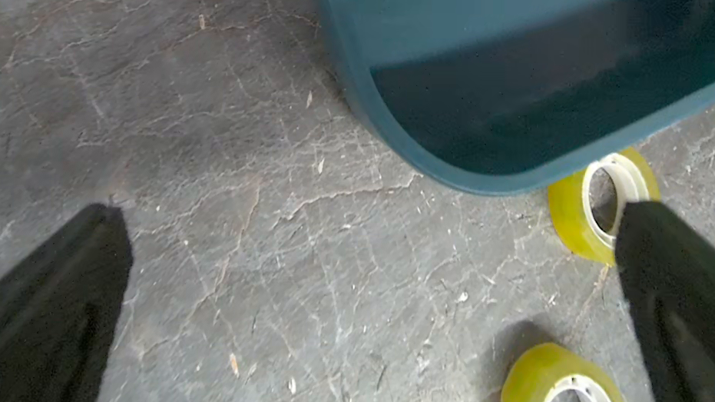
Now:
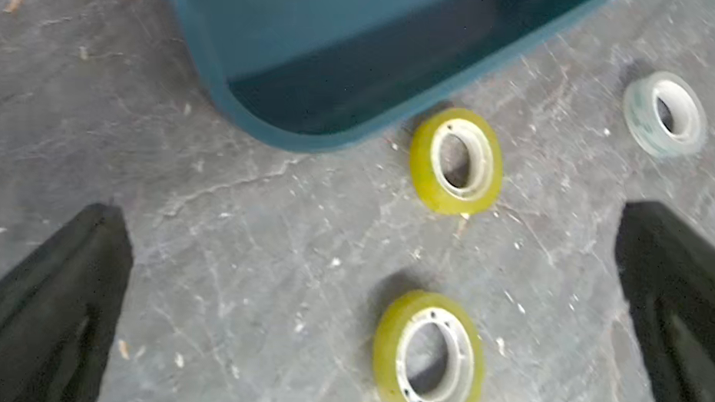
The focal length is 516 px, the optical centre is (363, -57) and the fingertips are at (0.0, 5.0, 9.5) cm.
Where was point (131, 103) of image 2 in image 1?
[250, 85]
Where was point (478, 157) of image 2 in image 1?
[627, 196]
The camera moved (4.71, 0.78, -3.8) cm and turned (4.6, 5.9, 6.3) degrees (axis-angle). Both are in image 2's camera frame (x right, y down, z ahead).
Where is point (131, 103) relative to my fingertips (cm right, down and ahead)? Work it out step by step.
Match in image 1: (250, 85)
Lens distortion: small
Without the rotation = (250, 85) rotated by (-4.6, -5.9, -6.3) degrees = (209, 151)
Parallax in x = 209 - 131 = 78 px
Pixels from centre = 209 - 363 = -154 px
Depth = (focal length * move right - pixels from centre * move ahead) / parallax = (516 * 4.71 - (-154) * (-3.8)) / 78 = (2430.36 - 585.2) / 78 = 1845.16 / 78 = 23.7 cm
Right of the camera: about -10.6 cm
Down from the camera: about 6.9 cm
From the fingertips = (right, down, depth) - fingertips = (-10.6, 6.9, 23.7) - (0.0, 5.0, 9.5) = (-10.6, 1.9, 14.2) cm
Between the fingers? no
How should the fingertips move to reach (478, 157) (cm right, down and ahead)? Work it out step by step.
Match in image 1: (627, 196)
Lens distortion: small
Without the rotation = (627, 196) rotated by (-4.6, -5.9, -6.3) degrees = (600, 207)
Parallax in x = 600 - 478 = 122 px
Pixels from centre = 600 - 363 = 237 px
Depth = (focal length * move right - pixels from centre * move ahead) / parallax = (516 * 4.71 - 237 * (-3.8)) / 122 = (2430.36 - (-900.6)) / 122 = 3330.96 / 122 = 27.3 cm
Right of the camera: about 6.0 cm
Down from the camera: about 10.6 cm
From the fingertips = (right, down, depth) - fingertips = (6.0, 10.6, 27.3) - (0.0, 5.0, 9.5) = (6.0, 5.6, 17.8) cm
Between the fingers? no
